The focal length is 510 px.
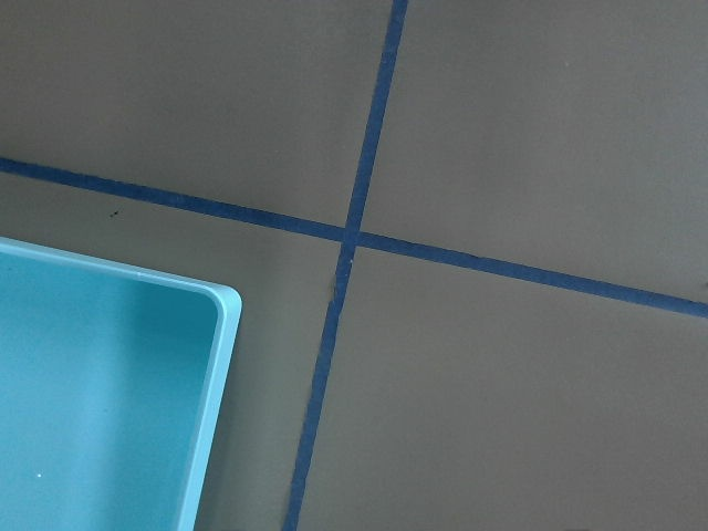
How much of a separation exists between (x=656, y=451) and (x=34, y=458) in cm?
43.8

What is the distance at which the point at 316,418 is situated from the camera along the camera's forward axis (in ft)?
1.177

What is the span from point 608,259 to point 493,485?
0.181 m

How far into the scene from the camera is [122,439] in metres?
0.349

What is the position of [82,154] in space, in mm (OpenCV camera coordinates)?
(-186, -75, 348)

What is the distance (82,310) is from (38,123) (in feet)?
0.429

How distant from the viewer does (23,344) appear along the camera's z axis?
1.135 feet

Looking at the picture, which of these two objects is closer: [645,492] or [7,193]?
[7,193]

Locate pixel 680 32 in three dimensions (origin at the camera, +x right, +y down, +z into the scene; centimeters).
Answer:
(23.3, -16.6, 36.5)

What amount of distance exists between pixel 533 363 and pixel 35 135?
0.379 m

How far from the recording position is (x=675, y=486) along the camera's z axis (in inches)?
14.60

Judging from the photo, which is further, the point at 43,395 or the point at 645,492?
the point at 645,492

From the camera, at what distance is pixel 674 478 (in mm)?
371

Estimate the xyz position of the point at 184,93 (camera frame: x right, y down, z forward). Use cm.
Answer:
(-11.7, -11.7, 35.0)

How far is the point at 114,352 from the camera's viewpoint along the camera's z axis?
13.71 inches

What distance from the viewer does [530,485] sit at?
0.366 m

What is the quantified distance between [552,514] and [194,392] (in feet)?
0.883

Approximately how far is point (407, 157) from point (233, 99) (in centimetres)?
12.6

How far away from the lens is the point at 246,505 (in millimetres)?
357

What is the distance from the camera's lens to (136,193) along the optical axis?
35.1cm
